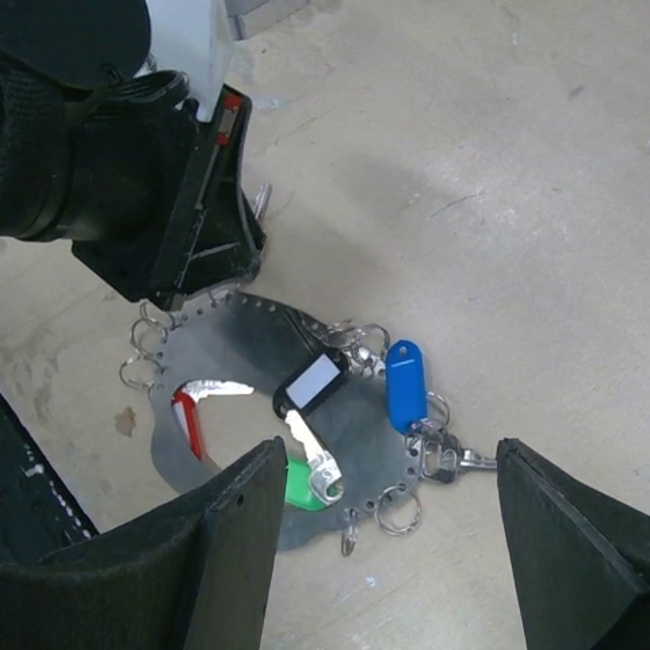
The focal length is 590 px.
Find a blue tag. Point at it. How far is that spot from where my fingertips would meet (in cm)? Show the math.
Where the fingertips would meet: at (392, 437), depth ≈ 14.8 cm
Blue tag: at (406, 396), depth ≈ 30.0 cm
Ahead = object depth − fingertip depth = 30.0 − 14.8 = 15.2 cm
Right of the fingertips ≈ 0.6 cm
Down from the fingertips ≈ 0.6 cm
Distance = √(ahead² + right² + down²) = √(15.2² + 0.6² + 0.6²) = 15.2 cm
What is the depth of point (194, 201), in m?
0.240
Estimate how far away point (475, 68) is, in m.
0.355
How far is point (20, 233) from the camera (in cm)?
20.1
